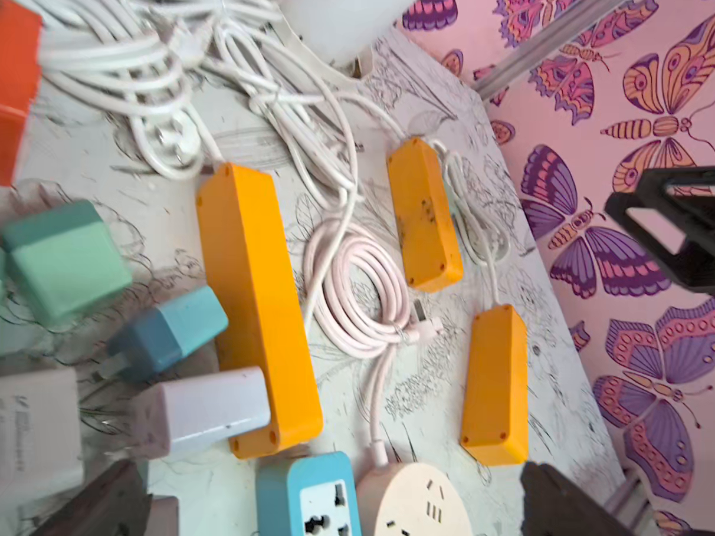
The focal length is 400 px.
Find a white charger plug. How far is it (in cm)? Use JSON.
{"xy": [199, 410], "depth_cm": 17.2}
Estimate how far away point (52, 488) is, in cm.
15.0
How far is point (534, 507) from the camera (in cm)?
8.9
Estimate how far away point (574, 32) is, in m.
0.760
